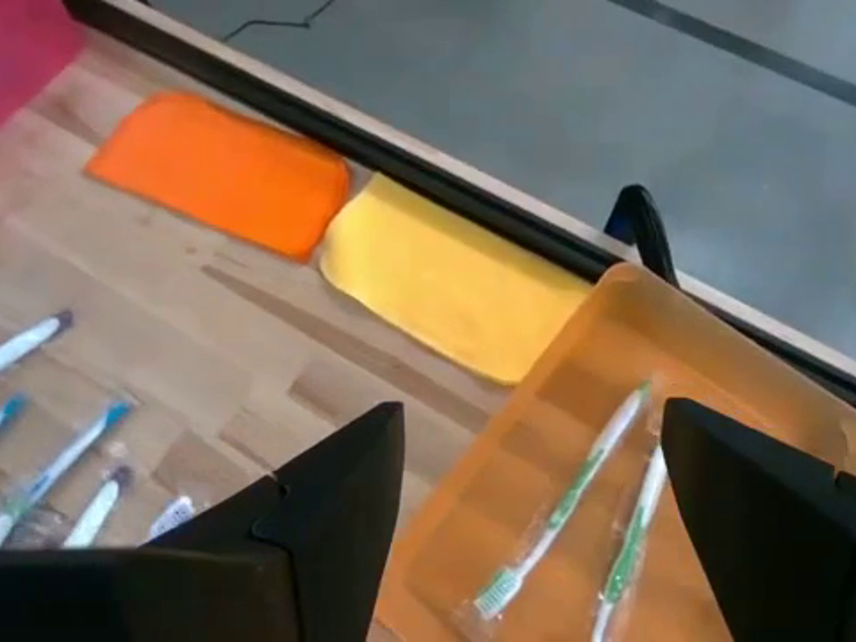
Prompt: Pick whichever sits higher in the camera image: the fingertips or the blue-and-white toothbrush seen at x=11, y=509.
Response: the fingertips

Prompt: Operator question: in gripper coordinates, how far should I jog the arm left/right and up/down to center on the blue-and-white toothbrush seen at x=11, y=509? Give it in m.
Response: left 0.313 / down 0.182

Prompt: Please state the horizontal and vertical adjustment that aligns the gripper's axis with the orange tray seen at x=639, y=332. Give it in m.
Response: right 0.095 / down 0.094

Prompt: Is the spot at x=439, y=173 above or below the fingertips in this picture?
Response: above

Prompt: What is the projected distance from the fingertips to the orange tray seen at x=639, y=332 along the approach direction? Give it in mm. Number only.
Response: 281

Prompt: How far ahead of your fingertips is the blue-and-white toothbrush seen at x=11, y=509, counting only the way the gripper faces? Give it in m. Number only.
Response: 0.199

